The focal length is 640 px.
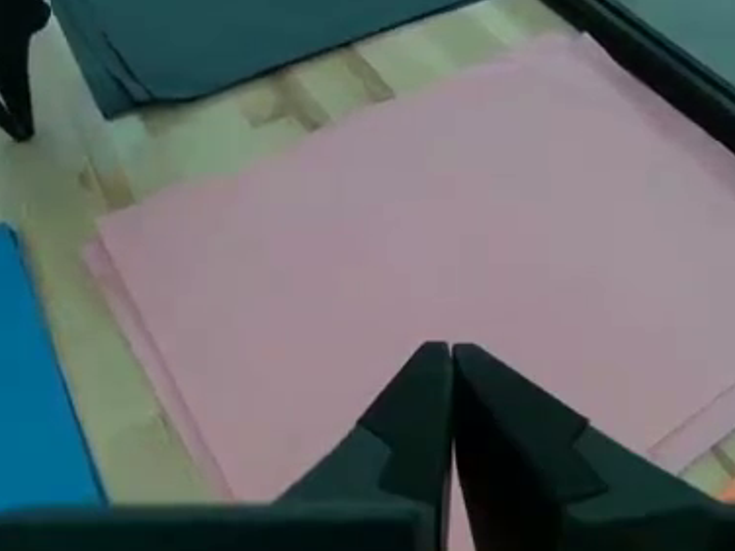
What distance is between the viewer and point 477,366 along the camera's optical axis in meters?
0.094

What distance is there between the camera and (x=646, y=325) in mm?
286

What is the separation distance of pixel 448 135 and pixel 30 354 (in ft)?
0.778

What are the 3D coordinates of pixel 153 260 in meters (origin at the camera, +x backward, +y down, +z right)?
(-0.311, -0.007, -0.103)

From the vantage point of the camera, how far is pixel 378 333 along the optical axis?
0.287 metres

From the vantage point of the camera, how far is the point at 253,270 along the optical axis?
1.010 feet

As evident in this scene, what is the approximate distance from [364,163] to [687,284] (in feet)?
0.575

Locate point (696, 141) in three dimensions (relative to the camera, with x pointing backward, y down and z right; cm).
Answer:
(-35.3, -7.6, 18.7)

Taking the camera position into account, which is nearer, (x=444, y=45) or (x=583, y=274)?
(x=583, y=274)

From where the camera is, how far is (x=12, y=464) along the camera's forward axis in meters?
0.256

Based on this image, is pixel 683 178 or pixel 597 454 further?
pixel 683 178

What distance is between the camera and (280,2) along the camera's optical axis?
437mm

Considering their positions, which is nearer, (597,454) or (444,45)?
(597,454)

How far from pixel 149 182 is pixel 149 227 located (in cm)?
3.2

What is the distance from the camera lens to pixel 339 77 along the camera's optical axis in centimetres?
39.3

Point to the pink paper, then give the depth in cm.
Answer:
(474, 215), 32.6 cm

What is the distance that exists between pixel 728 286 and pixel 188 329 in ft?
0.833

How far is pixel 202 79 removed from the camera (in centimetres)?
39.0
